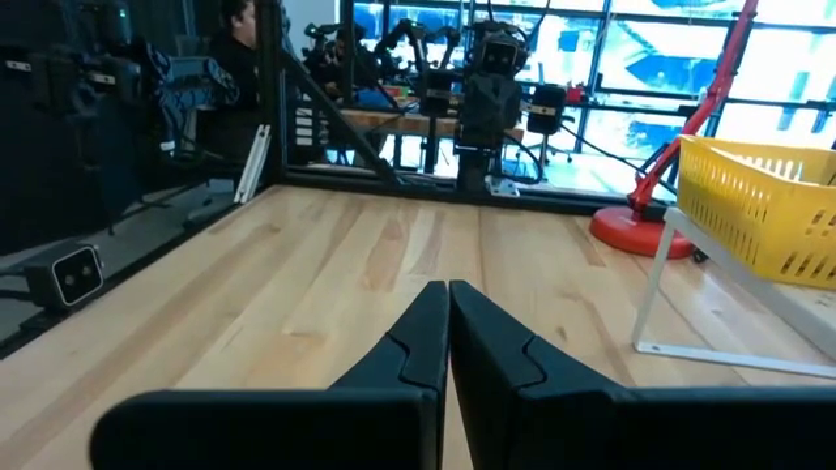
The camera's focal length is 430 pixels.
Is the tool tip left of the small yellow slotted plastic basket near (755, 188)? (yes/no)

Yes

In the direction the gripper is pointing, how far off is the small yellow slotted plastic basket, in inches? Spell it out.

Five inches

